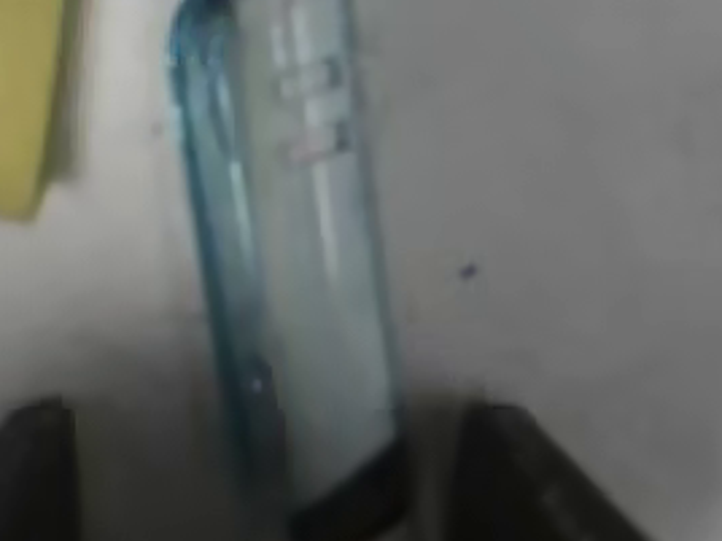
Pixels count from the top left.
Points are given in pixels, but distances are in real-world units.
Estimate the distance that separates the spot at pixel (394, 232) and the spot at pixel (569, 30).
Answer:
I get 2.3 cm.
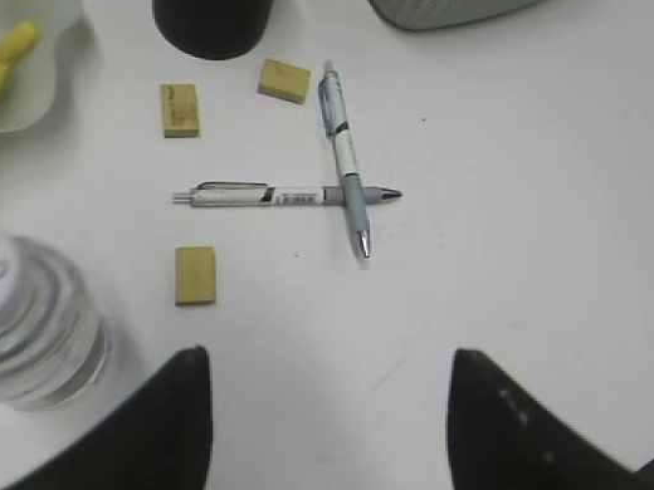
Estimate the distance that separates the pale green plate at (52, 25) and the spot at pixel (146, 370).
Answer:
I get 19.6 cm.
